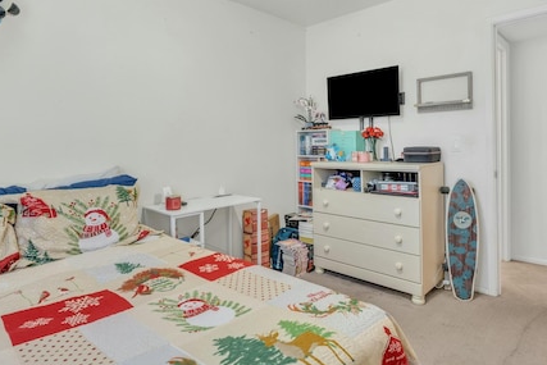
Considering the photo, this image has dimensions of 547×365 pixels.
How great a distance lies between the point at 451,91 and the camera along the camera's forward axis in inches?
114

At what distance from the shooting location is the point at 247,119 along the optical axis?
3.32m

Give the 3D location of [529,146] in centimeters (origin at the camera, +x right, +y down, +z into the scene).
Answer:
(253, -37, 361)

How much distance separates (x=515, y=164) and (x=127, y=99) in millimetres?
3732

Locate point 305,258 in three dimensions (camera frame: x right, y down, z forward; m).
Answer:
(0.29, 0.68, 3.37)

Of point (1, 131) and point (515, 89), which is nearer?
point (1, 131)

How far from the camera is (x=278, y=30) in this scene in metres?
3.53

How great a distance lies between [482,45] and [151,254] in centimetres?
280

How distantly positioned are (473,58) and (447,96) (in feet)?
1.11

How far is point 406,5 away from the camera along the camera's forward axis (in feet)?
10.1

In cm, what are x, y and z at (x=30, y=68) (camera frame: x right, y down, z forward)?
(-144, -68, 199)

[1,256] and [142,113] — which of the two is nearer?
[1,256]

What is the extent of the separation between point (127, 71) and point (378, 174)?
219 centimetres

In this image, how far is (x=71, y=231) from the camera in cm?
180

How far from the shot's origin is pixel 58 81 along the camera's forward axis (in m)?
2.11

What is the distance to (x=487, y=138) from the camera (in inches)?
109

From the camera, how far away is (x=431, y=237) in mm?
2824

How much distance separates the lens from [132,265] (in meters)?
1.66

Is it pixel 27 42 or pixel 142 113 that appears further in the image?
pixel 142 113

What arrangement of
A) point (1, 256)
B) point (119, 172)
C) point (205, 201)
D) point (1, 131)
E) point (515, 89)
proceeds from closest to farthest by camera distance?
1. point (1, 256)
2. point (1, 131)
3. point (119, 172)
4. point (205, 201)
5. point (515, 89)

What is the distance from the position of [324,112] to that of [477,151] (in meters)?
1.47

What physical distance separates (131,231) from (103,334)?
3.35 ft

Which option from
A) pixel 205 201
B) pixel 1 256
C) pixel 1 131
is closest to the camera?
pixel 1 256
